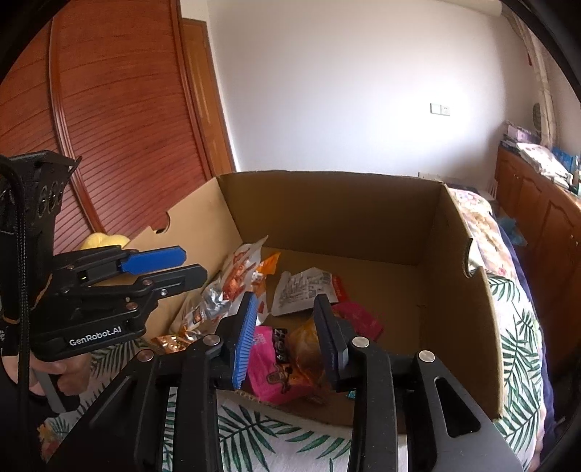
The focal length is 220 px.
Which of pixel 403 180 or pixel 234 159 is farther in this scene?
pixel 234 159

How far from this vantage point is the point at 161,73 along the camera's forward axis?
72.2 cm

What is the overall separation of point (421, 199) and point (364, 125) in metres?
1.683

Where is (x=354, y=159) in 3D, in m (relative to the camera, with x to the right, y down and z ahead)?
(0.604, -0.698, 1.770)

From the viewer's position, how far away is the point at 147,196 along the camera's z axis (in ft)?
2.754

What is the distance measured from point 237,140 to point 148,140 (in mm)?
1418

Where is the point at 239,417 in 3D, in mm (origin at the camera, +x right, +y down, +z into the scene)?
(-42, 161, 154)

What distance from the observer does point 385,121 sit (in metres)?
1.465

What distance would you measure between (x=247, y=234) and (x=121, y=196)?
72.0 centimetres

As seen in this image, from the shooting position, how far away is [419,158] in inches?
59.65

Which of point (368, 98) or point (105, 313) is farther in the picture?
point (368, 98)

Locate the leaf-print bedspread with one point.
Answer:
(290,436)

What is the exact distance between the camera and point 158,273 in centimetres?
13.3

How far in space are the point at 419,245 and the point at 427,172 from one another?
1.767 metres

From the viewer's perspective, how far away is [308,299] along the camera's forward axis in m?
0.234

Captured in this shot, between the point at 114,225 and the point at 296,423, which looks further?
the point at 114,225

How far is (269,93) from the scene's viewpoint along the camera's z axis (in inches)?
65.58

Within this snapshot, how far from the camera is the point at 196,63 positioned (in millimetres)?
1394
